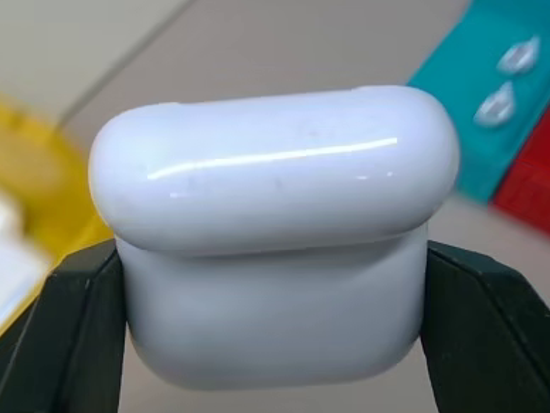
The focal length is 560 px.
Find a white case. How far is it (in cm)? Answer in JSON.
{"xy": [275, 240], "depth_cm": 7.7}
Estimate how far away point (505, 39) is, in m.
0.34
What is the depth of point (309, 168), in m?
0.07
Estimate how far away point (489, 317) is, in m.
0.07
